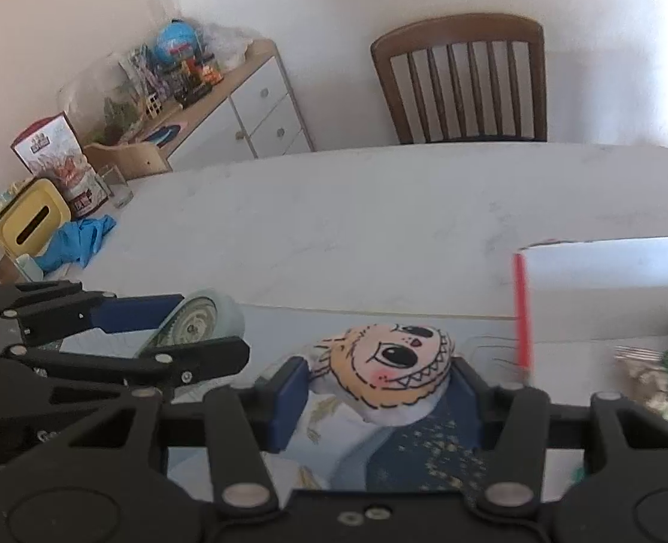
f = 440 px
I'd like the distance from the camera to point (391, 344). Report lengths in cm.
13 centimeters
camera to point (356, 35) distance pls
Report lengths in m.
1.15 meters
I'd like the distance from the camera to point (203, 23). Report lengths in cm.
124 centimeters
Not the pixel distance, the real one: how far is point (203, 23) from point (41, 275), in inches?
39 inches
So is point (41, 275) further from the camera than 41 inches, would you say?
no
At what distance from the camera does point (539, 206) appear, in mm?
460 millimeters
